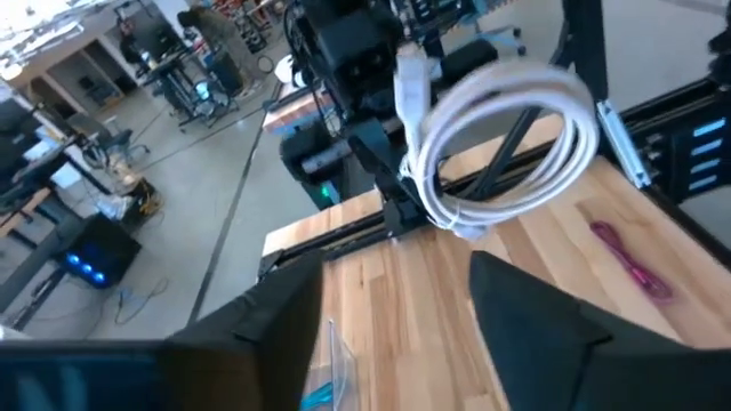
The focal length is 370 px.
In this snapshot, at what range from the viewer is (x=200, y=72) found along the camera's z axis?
5.62 m

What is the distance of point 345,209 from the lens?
92.0cm

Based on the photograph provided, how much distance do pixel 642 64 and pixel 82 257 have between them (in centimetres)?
436.7

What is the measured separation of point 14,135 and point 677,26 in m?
5.47

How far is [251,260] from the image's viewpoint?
2678 millimetres

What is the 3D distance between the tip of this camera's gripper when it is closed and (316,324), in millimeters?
29

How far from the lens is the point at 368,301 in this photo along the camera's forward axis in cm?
68.5

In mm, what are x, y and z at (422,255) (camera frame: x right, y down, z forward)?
(103, 89, 711)

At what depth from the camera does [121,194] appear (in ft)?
13.71

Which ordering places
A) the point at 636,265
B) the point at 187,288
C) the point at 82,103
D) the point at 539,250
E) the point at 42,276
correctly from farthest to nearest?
the point at 82,103
the point at 42,276
the point at 187,288
the point at 539,250
the point at 636,265

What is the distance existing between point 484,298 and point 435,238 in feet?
2.11

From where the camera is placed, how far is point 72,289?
3.47 m

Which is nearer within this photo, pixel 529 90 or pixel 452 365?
pixel 529 90

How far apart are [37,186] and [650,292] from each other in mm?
4694

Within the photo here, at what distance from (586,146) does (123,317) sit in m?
3.48

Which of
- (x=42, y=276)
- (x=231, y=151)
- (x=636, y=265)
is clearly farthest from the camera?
(x=231, y=151)

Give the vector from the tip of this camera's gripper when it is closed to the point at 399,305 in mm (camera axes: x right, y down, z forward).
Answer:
(44, 150, 539)

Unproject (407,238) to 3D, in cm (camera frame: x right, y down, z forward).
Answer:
(8.0, 6.0, 76.4)

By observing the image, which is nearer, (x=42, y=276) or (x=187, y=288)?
(x=187, y=288)

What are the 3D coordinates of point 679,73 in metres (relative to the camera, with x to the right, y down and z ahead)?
(1.682, -0.734, 1.982)

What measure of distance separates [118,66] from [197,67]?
4.010 feet

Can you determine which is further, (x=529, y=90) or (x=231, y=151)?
(x=231, y=151)

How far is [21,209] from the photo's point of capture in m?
3.20

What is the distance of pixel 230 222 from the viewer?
328.3 centimetres

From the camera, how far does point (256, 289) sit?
0.08 meters

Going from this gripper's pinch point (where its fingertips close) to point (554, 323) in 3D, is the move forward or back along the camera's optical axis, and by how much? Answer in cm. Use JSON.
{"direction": "back", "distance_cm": 4.3}

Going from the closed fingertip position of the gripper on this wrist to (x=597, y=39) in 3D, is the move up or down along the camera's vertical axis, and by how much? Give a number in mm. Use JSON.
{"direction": "up", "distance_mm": 272}
